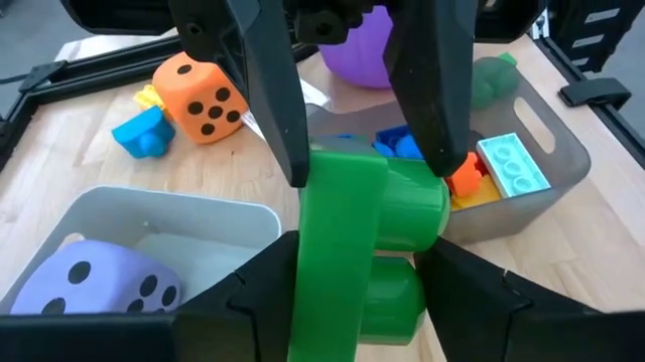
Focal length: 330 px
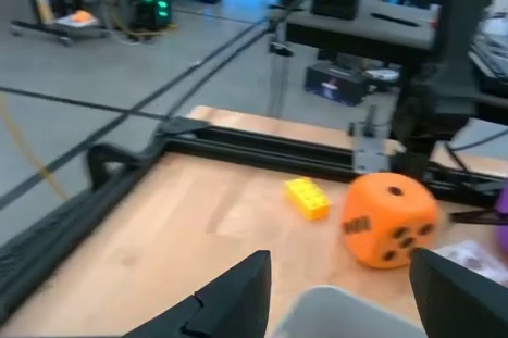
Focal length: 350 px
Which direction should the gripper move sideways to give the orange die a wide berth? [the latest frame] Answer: Left
